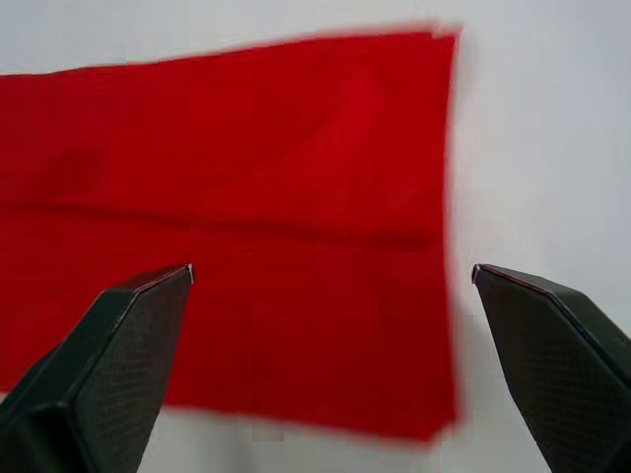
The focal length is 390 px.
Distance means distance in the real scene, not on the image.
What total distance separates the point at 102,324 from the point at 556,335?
0.256 ft

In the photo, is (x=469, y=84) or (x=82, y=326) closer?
(x=82, y=326)

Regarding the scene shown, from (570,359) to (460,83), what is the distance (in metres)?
0.12

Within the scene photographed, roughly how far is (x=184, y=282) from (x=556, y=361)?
81 mm

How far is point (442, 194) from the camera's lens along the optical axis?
0.13 m

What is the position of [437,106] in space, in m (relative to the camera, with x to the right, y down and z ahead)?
(0.048, -0.050, 0.151)

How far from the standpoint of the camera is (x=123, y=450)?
0.206 feet

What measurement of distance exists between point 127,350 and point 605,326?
8.1cm

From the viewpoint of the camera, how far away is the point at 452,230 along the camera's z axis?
12.4cm

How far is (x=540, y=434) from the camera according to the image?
0.246 ft

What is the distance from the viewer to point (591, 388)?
6.0 cm

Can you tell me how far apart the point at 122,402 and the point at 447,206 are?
0.353ft

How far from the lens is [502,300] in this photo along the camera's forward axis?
0.09 meters

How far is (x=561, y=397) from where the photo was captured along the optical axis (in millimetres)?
67

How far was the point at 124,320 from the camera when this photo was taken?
0.07 metres

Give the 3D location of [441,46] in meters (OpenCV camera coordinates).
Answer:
(0.052, -0.078, 0.159)

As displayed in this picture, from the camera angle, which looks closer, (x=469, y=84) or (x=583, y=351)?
(x=583, y=351)

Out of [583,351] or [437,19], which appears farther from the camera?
[437,19]

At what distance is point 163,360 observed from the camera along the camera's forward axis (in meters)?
0.08

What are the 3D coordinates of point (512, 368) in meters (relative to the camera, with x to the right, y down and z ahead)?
(0.044, 0.030, 0.085)
